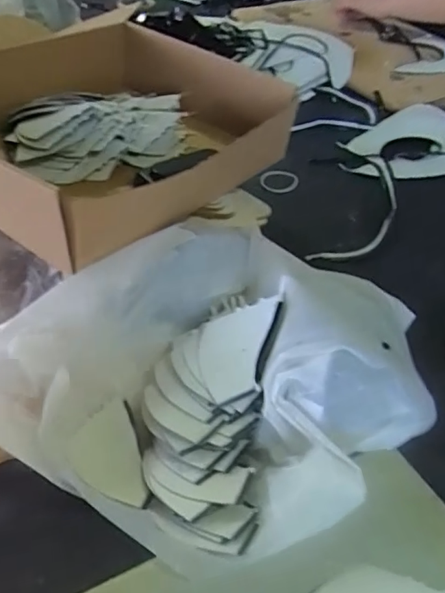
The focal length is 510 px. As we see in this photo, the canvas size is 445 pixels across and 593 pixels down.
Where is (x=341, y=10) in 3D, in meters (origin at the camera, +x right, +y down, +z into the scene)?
(0.256, -0.619, 1.126)

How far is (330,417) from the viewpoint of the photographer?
1.143 feet

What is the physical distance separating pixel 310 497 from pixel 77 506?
0.164 m

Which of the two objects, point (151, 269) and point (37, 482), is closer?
point (37, 482)

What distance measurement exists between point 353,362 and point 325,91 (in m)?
0.712

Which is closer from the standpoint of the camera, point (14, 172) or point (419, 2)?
point (14, 172)

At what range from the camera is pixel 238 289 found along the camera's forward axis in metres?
0.444

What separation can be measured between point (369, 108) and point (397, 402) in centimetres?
67.1

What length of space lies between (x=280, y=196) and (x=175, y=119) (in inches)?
7.23

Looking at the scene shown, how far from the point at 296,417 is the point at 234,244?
16.6cm

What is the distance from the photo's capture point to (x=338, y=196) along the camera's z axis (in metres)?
0.679

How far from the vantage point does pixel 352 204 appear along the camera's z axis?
0.665 metres

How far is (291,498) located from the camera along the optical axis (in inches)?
12.55

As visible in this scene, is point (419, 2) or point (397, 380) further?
point (419, 2)

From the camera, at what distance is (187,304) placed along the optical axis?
0.435m

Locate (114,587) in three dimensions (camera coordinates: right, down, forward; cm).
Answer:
(-6.5, 17.6, 29.9)

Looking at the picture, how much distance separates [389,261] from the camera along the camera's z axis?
1.888 ft

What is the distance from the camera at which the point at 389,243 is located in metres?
0.596

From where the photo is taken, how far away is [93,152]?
51.4 centimetres

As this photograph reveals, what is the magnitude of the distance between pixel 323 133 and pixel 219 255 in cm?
44.0

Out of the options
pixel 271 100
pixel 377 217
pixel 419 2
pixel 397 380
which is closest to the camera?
pixel 397 380

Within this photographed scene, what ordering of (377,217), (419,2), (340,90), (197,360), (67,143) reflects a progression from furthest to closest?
(419,2) → (340,90) → (377,217) → (67,143) → (197,360)

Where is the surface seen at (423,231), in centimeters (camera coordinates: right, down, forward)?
(24.0, -7.7, 61.6)
